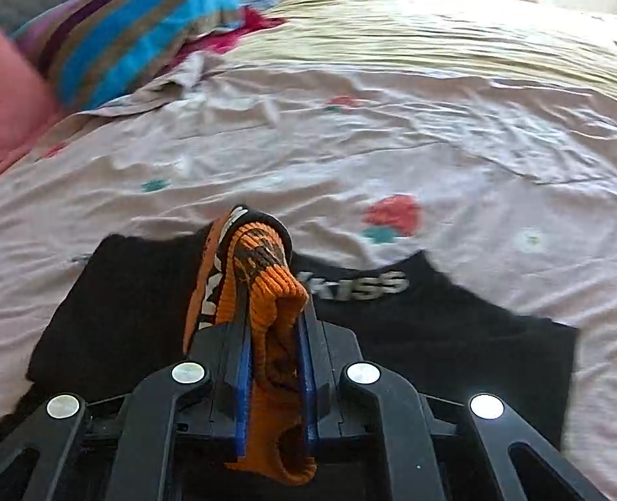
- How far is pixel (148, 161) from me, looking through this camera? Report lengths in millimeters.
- 521 mm
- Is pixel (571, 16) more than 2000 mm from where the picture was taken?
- no
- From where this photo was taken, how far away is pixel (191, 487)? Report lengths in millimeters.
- 219 mm
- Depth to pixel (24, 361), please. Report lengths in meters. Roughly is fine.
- 0.30 m
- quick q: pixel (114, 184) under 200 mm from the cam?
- no
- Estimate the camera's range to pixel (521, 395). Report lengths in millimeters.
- 241 mm
